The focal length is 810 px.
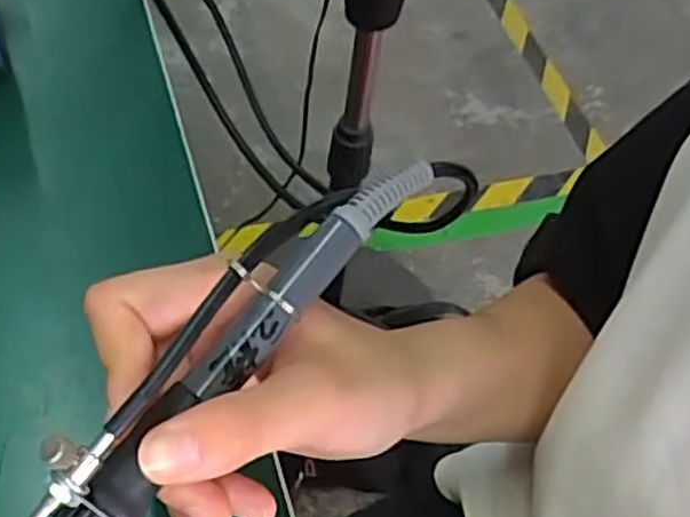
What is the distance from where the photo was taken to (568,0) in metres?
1.79

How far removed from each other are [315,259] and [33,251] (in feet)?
0.53

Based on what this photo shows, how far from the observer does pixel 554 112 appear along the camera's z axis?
5.247 ft

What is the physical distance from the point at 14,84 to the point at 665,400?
0.31m

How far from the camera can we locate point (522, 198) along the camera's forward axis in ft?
4.71

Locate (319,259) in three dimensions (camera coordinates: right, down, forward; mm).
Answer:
(-8, 1, 228)

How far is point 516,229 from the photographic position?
55.19 inches

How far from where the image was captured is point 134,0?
415 millimetres

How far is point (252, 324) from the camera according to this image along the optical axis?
0.22 m

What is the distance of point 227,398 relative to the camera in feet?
0.69

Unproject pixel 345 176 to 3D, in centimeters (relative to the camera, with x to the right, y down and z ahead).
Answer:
(-0.5, -8.1, 86.4)

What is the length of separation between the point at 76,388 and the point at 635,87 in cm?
159.5

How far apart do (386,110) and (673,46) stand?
0.65 metres

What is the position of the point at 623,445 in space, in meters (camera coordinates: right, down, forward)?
(0.095, 0.066, 0.293)

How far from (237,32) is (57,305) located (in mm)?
1305

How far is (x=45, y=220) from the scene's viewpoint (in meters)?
0.34

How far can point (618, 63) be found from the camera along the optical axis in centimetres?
174.5

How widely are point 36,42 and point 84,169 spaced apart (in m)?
0.09
